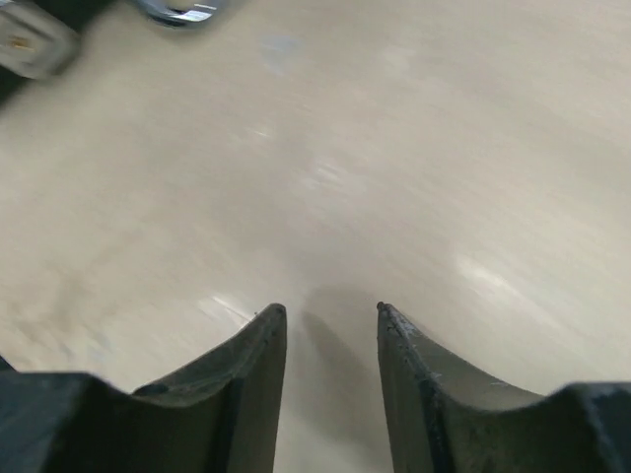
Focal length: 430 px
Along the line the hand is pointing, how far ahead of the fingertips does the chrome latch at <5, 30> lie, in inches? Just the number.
3.0
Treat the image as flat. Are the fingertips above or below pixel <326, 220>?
below
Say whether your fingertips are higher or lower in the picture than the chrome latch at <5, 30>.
lower
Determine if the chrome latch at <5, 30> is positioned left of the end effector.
yep
